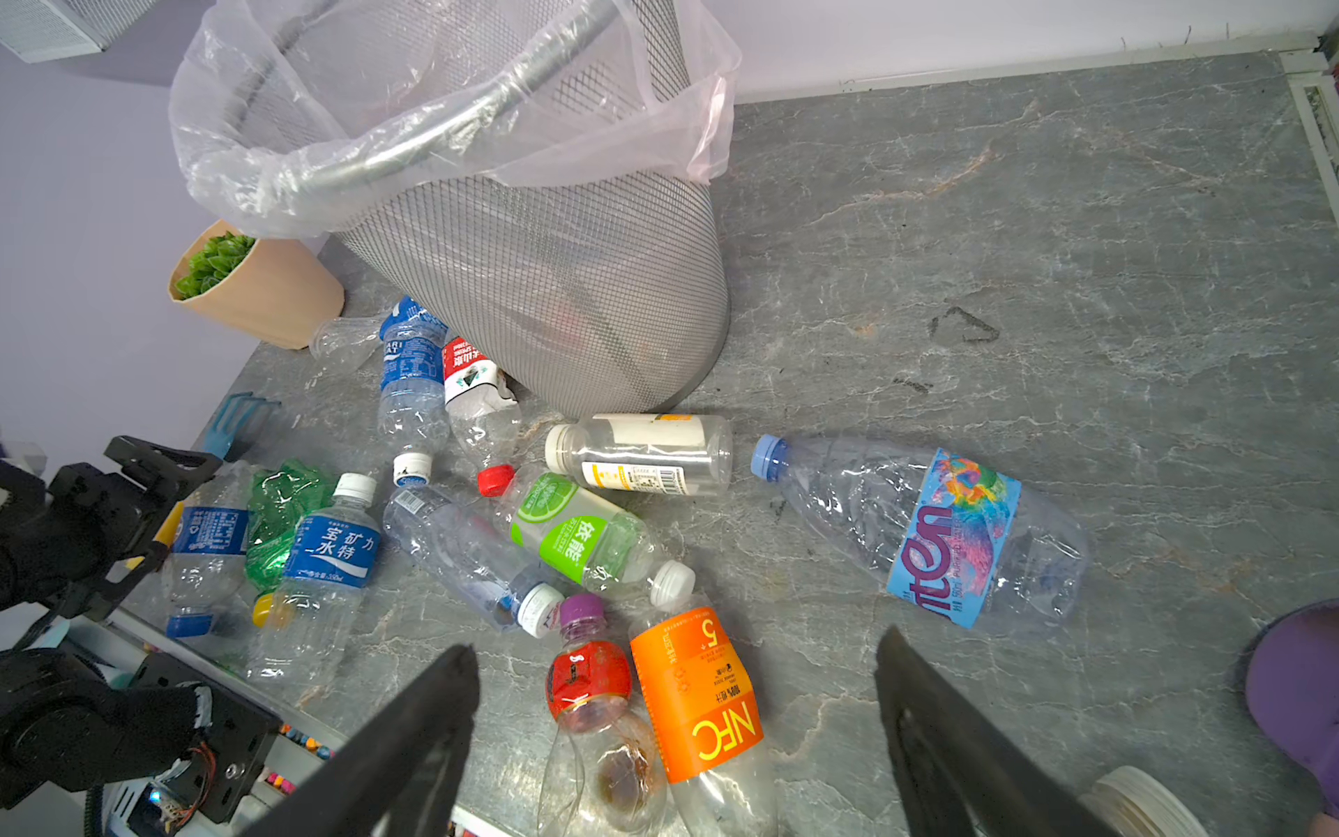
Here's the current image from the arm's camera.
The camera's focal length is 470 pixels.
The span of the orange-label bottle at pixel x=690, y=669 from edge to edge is 6.4 cm.
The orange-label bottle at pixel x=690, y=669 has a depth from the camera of 28.3 cm.
